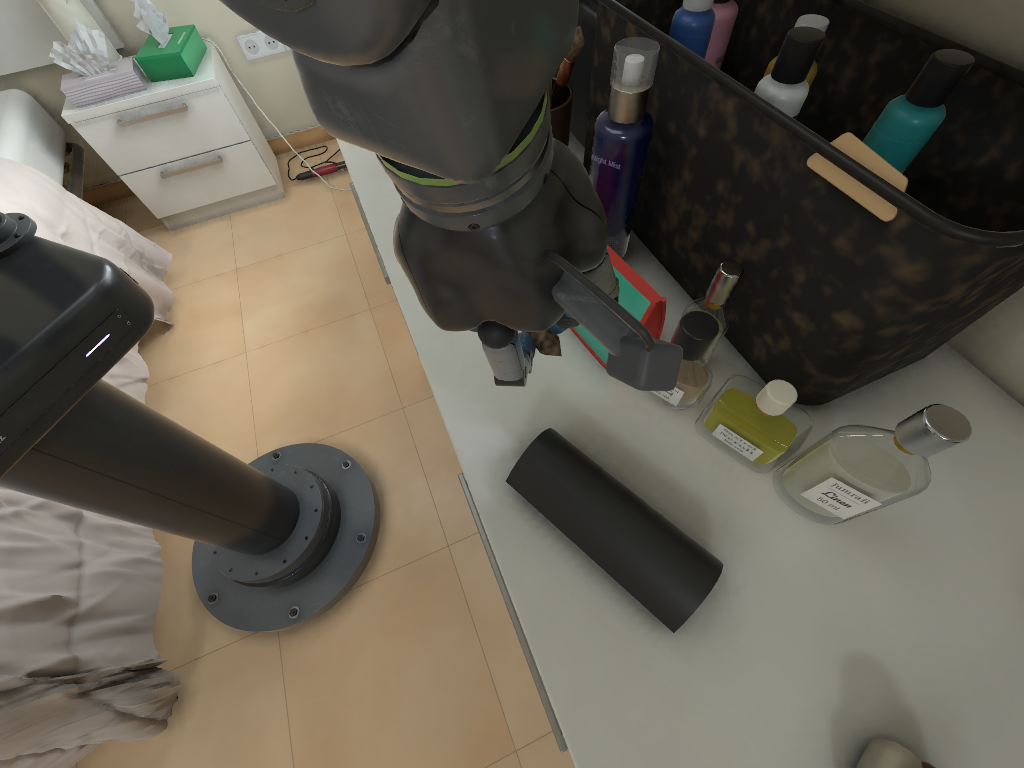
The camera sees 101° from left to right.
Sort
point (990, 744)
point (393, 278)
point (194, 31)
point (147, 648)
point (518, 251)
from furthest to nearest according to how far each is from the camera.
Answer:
point (194, 31) → point (147, 648) → point (393, 278) → point (990, 744) → point (518, 251)

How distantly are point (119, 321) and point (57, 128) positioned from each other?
199.0 centimetres

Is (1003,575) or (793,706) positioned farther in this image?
(1003,575)

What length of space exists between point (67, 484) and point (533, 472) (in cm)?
65.4

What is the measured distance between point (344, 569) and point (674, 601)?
38.80 inches

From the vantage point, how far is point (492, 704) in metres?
0.942

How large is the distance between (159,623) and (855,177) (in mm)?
1543

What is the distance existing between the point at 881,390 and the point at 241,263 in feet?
6.639

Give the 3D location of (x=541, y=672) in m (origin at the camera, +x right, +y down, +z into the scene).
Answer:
(0.021, 0.208, 0.306)

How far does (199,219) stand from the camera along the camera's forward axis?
1.865 m

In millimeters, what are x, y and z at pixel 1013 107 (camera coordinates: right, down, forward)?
(374, -206, 317)

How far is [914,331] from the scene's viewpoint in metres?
0.300

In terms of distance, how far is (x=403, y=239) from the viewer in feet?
0.575

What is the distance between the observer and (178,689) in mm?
970

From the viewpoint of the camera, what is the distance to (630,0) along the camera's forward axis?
1.510ft

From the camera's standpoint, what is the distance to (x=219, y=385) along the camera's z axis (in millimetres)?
1423

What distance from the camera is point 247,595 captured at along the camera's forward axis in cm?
104.3

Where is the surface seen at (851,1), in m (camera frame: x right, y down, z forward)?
(0.307, -0.346, 0.384)

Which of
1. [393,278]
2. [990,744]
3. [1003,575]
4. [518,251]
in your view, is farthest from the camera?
[393,278]

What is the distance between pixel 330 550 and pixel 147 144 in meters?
1.660

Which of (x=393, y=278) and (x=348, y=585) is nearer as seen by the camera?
(x=393, y=278)

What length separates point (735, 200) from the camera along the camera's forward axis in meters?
0.362
